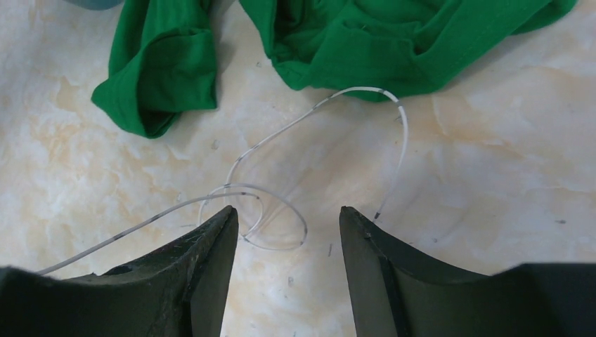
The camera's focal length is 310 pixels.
Prompt: Give me the range from the camera to the green cloth at (391, 45). Roughly is fine. Don't use digits.
Response: one hundred forty-six millimetres

Prompt: Relative to where the hand is now, is the green cloth at (391, 45) left or right?
Response: right

